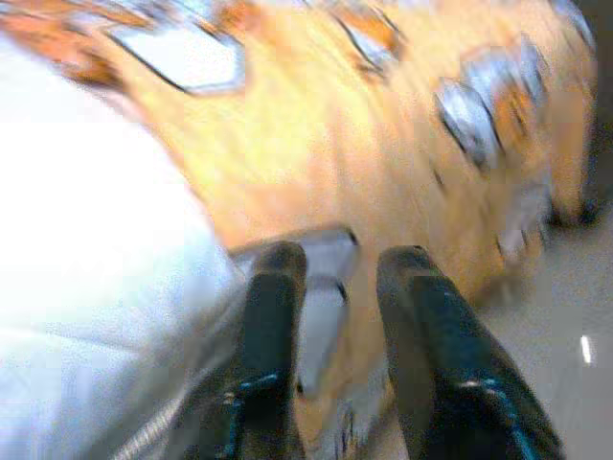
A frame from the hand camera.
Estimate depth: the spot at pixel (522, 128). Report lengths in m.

0.571 m

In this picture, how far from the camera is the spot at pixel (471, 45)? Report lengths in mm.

512 mm

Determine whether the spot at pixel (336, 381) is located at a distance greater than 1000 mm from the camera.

No

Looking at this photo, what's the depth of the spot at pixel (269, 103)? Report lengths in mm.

358 mm

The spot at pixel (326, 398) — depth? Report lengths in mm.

404 mm

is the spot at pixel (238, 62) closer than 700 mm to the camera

Yes

